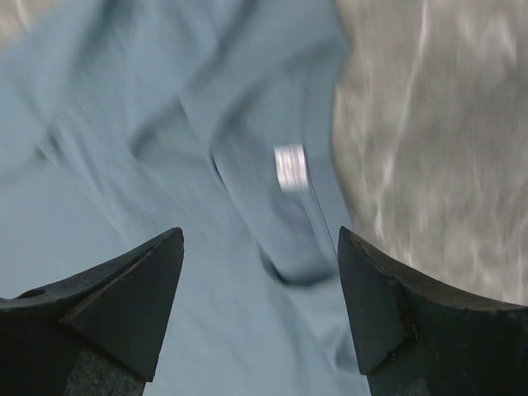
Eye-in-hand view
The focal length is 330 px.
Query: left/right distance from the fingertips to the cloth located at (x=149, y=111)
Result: 8.9 centimetres to the left
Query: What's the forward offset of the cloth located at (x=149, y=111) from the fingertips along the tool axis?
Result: about 12.8 centimetres
